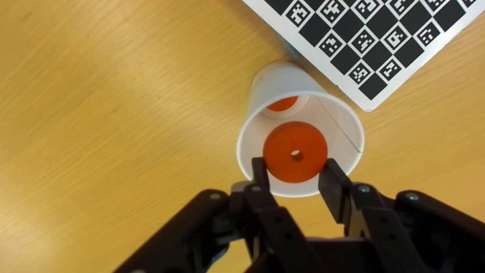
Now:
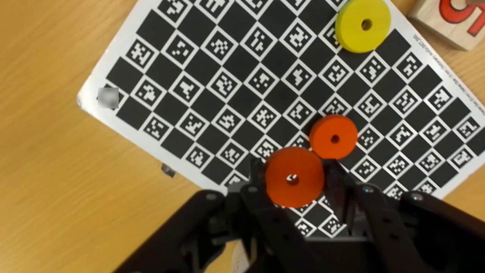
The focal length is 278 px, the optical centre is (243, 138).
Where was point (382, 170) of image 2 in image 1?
out of view
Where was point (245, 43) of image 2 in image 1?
out of view
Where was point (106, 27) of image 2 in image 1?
out of view
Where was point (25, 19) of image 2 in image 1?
out of view
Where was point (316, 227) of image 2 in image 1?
[346, 42]
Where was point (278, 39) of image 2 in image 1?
out of view
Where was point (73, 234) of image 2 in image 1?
[86, 61]
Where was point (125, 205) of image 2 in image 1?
[139, 22]
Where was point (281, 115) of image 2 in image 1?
out of view
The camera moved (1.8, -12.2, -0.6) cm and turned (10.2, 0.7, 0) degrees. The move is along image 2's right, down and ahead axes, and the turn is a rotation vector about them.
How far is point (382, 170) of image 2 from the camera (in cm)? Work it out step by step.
In image 1: out of view, so can't triangulate
Depth by eye: about 24.1 cm
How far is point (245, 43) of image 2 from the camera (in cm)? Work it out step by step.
In image 1: out of view, so can't triangulate
Depth by eye: about 19.8 cm
